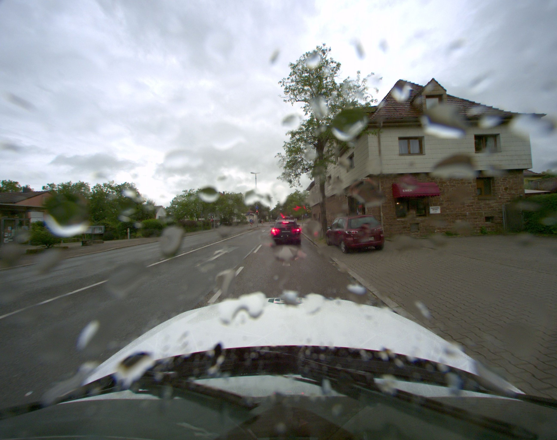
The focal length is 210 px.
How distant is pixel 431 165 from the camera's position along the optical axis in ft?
40.5

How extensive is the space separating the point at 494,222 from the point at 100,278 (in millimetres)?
19127

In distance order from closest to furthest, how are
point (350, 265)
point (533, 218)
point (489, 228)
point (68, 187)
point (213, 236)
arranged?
point (350, 265), point (533, 218), point (489, 228), point (213, 236), point (68, 187)

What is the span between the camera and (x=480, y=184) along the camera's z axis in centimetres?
1291

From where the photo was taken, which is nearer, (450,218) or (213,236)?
(450,218)

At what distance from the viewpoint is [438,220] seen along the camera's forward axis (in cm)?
1241

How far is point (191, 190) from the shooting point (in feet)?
202

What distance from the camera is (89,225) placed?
23.8 metres

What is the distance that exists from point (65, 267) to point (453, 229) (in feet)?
62.7

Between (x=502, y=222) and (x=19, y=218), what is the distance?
132 ft

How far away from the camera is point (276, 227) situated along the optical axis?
1232 centimetres

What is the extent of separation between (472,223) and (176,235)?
92.9 feet

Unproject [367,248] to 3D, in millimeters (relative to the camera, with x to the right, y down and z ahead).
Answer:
(3475, 1218, 8532)

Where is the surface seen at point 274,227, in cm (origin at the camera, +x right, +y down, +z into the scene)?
(-49, 50, 1228)

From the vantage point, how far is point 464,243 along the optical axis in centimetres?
874

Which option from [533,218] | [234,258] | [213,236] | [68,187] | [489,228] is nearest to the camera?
[234,258]

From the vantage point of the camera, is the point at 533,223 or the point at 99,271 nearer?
the point at 99,271

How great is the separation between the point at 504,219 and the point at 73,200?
86240 millimetres

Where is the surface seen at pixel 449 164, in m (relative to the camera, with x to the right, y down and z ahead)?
(9.90, -3.16, 12.35)

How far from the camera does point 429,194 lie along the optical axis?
1184cm

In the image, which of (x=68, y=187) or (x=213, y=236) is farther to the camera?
(x=68, y=187)

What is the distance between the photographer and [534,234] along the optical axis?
1066 cm

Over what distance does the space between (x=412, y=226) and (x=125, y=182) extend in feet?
236
